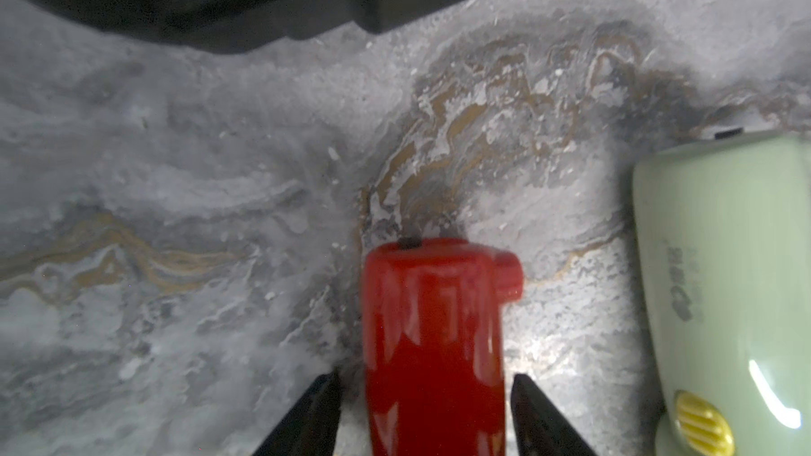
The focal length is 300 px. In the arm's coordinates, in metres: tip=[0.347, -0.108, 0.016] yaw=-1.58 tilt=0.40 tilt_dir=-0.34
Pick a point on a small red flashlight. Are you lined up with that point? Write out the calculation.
Small red flashlight: at (434, 341)
Spot straight below the gripper: (425, 392)
Offset right in the image: about -0.002 m
Offset up in the image: about 0.028 m
Image right, in the arm's axes = (cos(yaw), sin(yaw)) = (cos(-1.58), sin(-1.58)) = (-0.009, -1.000)
Image up, in the arm's axes = (-sin(yaw), cos(yaw)) = (1.000, -0.009)
Move = offset right * image right + offset up * image up = -0.002 * (-0.009, -1.000) + 0.028 * (1.000, -0.009) = (0.028, 0.002) m
Target = tip + move = (0.347, -0.108) + (0.028, 0.002) = (0.375, -0.106) m
Distance to move = sqrt(0.028^2 + 0.002^2) = 0.028 m
Lined up (within 0.02 m)? 0.028 >= 0.02, so no
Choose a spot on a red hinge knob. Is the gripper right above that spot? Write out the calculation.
Red hinge knob: at (506, 280)
Spot straight below the gripper: (425, 392)
Offset right in the image: about 0.017 m
Offset up in the image: about 0.039 m
Image right, in the arm's axes = (cos(yaw), sin(yaw)) = (cos(-1.58), sin(-1.58)) = (-0.009, -1.000)
Image up, in the arm's axes = (-sin(yaw), cos(yaw)) = (1.000, -0.009)
Move = offset right * image right + offset up * image up = 0.017 * (-0.009, -1.000) + 0.039 * (1.000, -0.009) = (0.039, -0.017) m
Target = tip + move = (0.347, -0.108) + (0.039, -0.017) = (0.386, -0.125) m
Distance to move = sqrt(0.039^2 + (-0.017)^2) = 0.043 m
Lined up (within 0.02 m)? 0.043 >= 0.02, so no
